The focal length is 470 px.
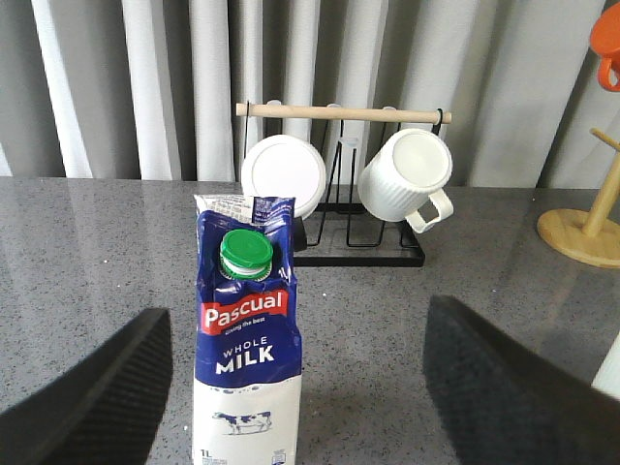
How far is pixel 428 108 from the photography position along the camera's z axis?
27.26 inches

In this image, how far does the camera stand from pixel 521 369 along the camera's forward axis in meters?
0.079

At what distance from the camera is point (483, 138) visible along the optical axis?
75.7cm

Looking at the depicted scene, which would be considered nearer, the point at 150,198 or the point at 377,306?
the point at 377,306

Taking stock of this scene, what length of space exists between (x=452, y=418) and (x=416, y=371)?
0.374 m

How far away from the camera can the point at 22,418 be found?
0.068m

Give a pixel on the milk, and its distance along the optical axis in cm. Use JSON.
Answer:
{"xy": [247, 339], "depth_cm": 28.2}

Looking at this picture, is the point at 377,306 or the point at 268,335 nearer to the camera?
the point at 268,335

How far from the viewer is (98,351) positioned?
86mm

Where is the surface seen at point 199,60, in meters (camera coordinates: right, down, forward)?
(-0.145, -0.196, 0.621)

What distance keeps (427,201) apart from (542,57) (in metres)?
0.322

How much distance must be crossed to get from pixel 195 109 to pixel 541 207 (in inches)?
21.41

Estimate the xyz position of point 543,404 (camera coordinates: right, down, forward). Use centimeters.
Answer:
(3.4, 2.8, 7.0)

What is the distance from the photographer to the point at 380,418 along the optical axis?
1.323ft

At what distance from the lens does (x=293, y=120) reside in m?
0.671

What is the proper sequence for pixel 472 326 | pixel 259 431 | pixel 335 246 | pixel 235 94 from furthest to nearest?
1. pixel 235 94
2. pixel 335 246
3. pixel 259 431
4. pixel 472 326

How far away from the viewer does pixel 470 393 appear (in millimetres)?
89

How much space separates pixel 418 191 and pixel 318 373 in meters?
0.205
